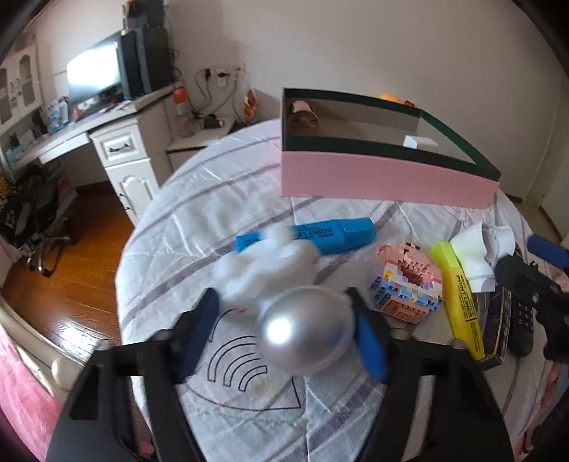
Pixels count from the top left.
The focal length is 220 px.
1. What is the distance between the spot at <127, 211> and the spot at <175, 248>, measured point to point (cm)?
114.1
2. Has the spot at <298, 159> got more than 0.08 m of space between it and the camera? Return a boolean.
true
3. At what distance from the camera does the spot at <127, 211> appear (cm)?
99.6
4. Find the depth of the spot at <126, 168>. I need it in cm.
80.0
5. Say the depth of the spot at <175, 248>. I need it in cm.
15.1
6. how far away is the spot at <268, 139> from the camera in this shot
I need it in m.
0.285
